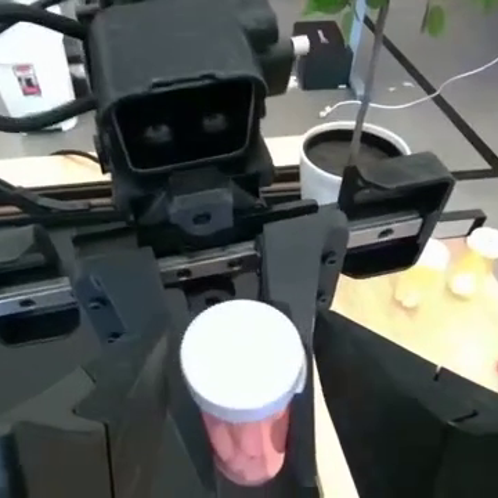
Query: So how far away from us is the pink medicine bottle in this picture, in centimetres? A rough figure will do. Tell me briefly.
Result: Roughly 10 centimetres.
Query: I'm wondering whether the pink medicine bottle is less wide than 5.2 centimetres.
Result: yep
